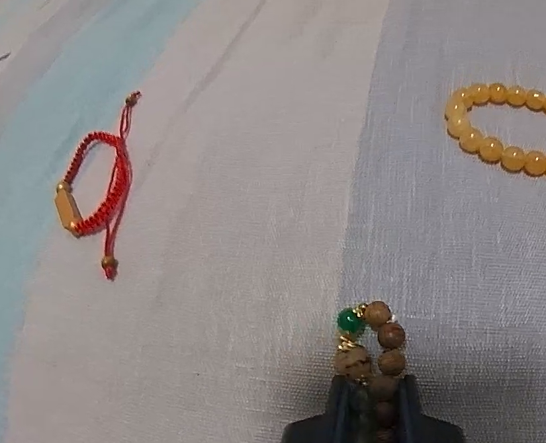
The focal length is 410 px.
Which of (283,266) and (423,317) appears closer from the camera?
(423,317)

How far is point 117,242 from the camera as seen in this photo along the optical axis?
0.176 meters

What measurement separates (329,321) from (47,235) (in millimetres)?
157

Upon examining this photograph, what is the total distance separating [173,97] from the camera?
22.4cm

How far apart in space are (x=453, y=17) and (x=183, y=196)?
0.185 meters

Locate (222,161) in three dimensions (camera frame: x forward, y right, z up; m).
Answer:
(0.184, -0.024, 0.027)

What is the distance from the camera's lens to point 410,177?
0.154 m

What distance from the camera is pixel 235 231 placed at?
0.528 feet

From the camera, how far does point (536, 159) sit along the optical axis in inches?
5.44

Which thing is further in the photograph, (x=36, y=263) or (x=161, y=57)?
(x=161, y=57)

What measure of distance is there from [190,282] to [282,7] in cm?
19.9

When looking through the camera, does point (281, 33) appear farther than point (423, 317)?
Yes

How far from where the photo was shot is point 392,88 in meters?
0.184

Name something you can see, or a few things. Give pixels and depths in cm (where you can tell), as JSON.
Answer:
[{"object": "yellow bead bracelet", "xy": [523, 131]}, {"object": "green bead", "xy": [350, 321], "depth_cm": 12.3}]

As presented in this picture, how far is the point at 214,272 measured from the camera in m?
0.154

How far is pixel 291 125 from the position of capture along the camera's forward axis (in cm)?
18.5

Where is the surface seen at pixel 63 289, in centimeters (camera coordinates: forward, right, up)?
(17.3, -10.0, -2.6)

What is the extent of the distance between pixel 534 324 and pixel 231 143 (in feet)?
0.485
